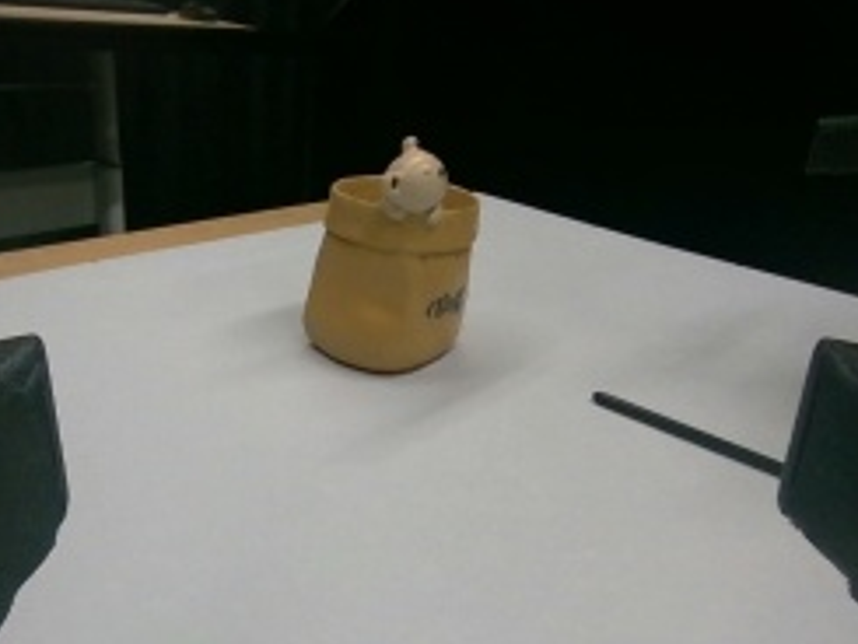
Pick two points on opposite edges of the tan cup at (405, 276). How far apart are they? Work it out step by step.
Actual span ~ 7.2 cm
Opposite edges: (316, 262), (465, 287)
Span in pixels = sqrt((465 - 316)**2 + (287 - 262)**2) = 151 px
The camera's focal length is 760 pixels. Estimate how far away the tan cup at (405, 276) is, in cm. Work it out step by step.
Distance = focal length * actual span / span in pixels = 760 * 7.2 / 151 = 36.2 cm
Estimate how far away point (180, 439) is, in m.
0.297
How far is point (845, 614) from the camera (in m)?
0.244
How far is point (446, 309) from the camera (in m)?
0.367
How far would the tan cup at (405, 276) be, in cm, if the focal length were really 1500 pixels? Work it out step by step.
Distance = focal length * actual span / span in pixels = 1500 * 7.2 / 151 = 71.5 cm
